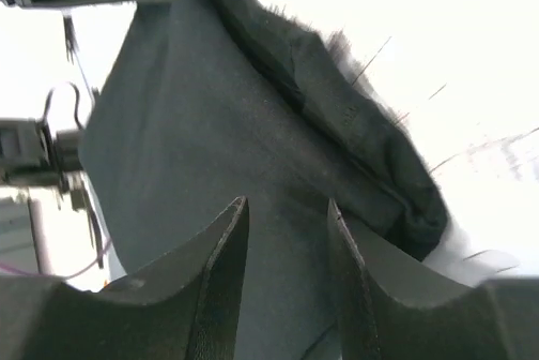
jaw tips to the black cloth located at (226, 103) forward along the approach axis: 5 cm
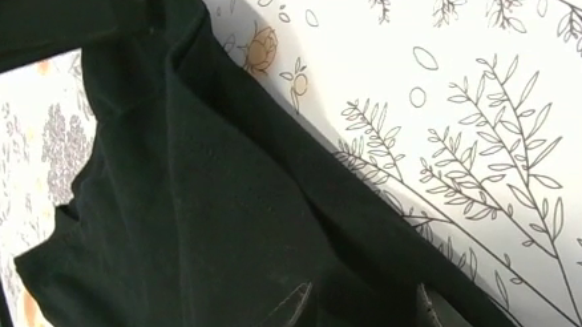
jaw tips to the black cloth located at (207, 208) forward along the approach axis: 4 cm
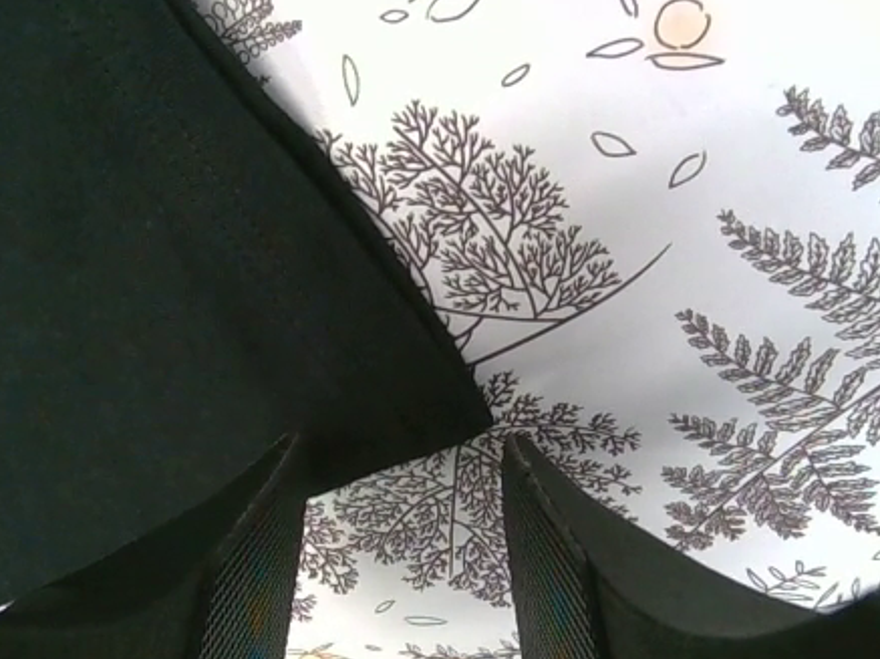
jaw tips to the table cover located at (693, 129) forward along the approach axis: 2 cm
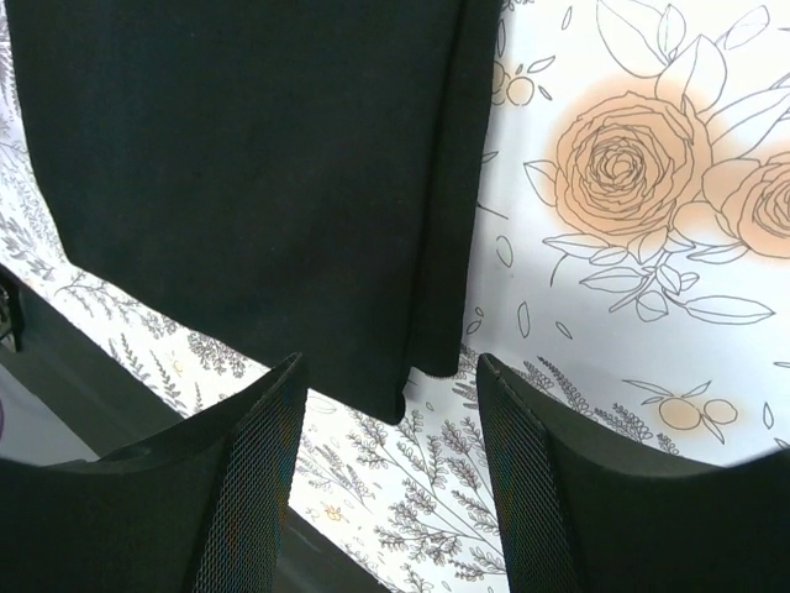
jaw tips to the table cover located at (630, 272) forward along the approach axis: 2 cm
